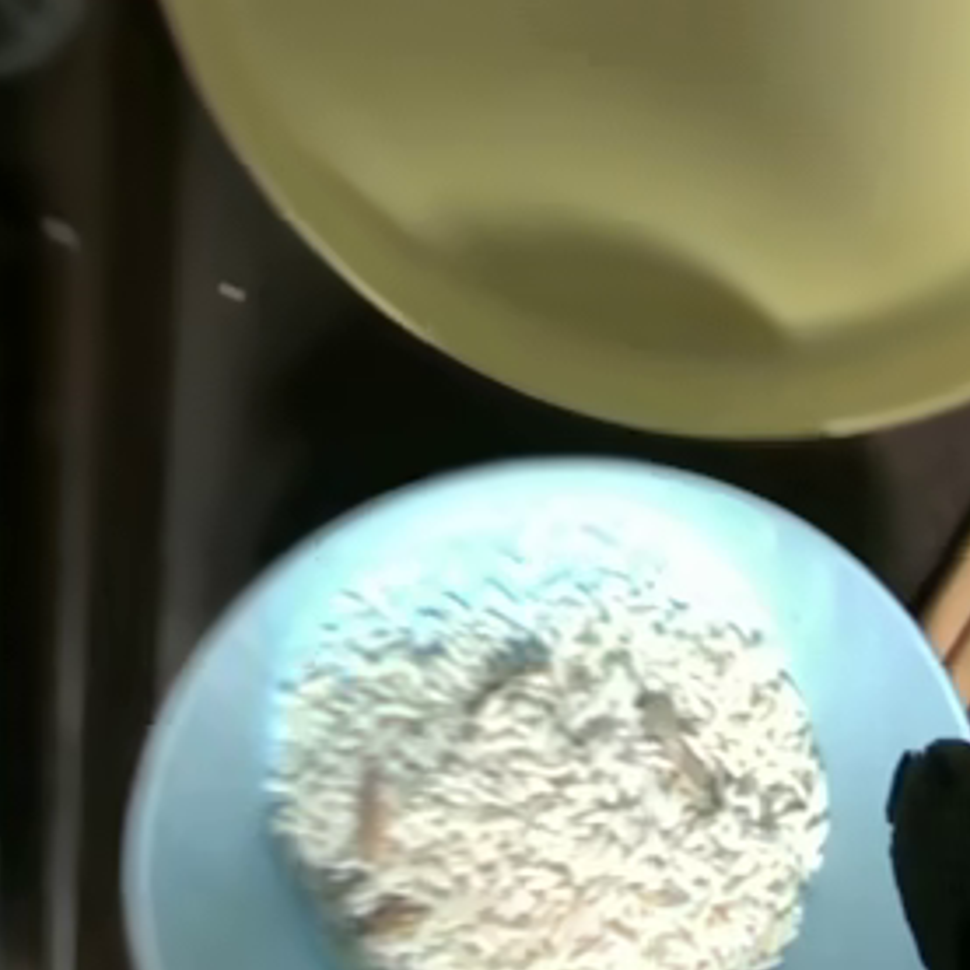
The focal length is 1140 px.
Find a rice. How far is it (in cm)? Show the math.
Pixel: (548, 775)
Edges: (274, 768), (817, 768)
Apparent span = 817 - 274 = 543 px
Real span ≈ 9.2 cm
Depth = focal length * real span / apparent span = 1140 * 9.2 / 543 = 19.3 cm
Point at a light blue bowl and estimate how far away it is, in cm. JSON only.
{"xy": [222, 922], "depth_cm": 18.1}
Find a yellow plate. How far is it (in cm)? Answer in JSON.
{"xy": [751, 82], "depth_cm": 19.0}
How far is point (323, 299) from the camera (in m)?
0.193
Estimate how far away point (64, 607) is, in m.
0.198
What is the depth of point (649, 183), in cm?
19.2
